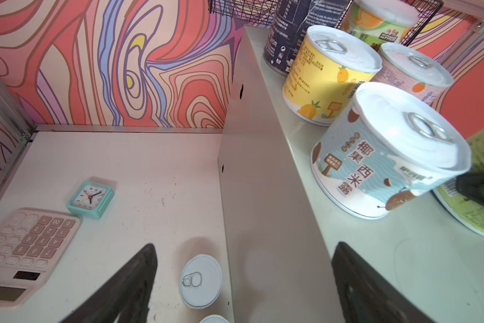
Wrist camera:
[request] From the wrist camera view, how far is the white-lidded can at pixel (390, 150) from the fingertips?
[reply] The white-lidded can at pixel (390, 150) is located 10.1 cm from the end effector's fingertips.
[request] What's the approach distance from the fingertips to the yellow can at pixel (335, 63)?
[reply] Along where the gripper points, the separation between its tips and the yellow can at pixel (335, 63) is 11.2 cm.
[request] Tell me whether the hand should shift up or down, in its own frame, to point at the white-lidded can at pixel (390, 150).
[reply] For pointing at the white-lidded can at pixel (390, 150), the required vertical shift in the gripper's frame is up.
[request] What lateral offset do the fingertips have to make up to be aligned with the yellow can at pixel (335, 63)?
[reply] The arm's lateral step to align the jaws with the yellow can at pixel (335, 63) is 7.8 cm right.
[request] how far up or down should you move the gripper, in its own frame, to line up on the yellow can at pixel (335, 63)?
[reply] Looking through the wrist camera, the vertical separation between the gripper's forward line and the yellow can at pixel (335, 63) is 6.9 cm up.
